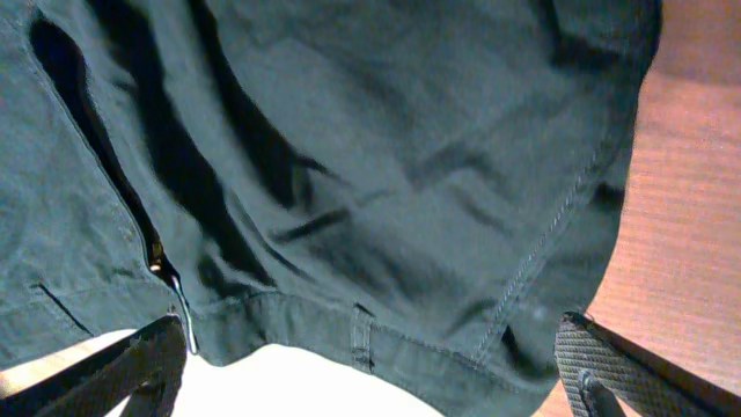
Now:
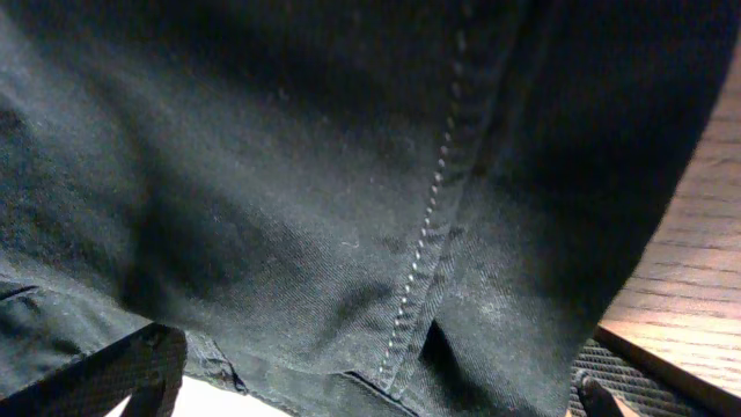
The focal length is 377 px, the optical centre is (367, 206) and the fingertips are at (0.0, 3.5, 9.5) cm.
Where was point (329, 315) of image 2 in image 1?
[457, 314]
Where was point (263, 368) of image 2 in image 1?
[397, 353]
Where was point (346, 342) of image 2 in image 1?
[467, 329]
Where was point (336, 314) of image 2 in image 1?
[465, 313]
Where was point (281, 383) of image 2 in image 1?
[404, 363]
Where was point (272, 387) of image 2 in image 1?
[396, 366]
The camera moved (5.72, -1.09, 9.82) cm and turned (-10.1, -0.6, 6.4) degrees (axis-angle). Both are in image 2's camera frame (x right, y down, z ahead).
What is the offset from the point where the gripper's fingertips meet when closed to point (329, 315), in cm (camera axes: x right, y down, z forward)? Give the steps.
In image 1: (457, 314)
Lens distortion: small
Without the rotation = (457, 314) rotated by (10.1, 0.6, -6.4) degrees = (466, 235)
Parallax in x = 466 - 329 = 137 px
Pixels from centre = 466 - 367 = 99 px
Depth = (focal length * move right - pixels from centre * move ahead) / parallax = (377 * 5.72 - 99 * 9.82) / 137 = (2156.44 - 972.18) / 137 = 1184.26 / 137 = 8.6 cm
Right of the camera = (x - centre x) * depth / focal length = (329 - 367) * 8.6 / 377 = -0.9 cm
Down from the camera = (y - centre y) * depth / focal length = (315 - 206) * 8.6 / 377 = 2.5 cm
From the fingertips = (right, down, depth) - fingertips = (-0.9, 2.5, 8.6) - (0.0, 3.5, 9.5) = (-0.9, -1.0, -0.9) cm
Between the fingers? maybe
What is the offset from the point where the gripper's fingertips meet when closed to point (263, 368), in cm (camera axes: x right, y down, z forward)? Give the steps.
In image 1: (397, 353)
Lens distortion: small
Without the rotation = (397, 353) rotated by (10.1, 0.6, -6.4) degrees = (411, 277)
Parallax in x = 411 - 263 = 148 px
Pixels from centre = 411 - 367 = 44 px
Depth = (focal length * move right - pixels from centre * move ahead) / parallax = (377 * 5.72 - 44 * 9.82) / 148 = (2156.44 - 432.08) / 148 = 1724.36 / 148 = 11.7 cm
Right of the camera = (x - centre x) * depth / focal length = (263 - 367) * 11.7 / 377 = -3.2 cm
Down from the camera = (y - centre y) * depth / focal length = (368 - 206) * 11.7 / 377 = 5.0 cm
From the fingertips = (right, down, depth) - fingertips = (-3.2, 5.0, 11.7) - (0.0, 3.5, 9.5) = (-3.2, 1.5, 2.2) cm
Between the fingers? no
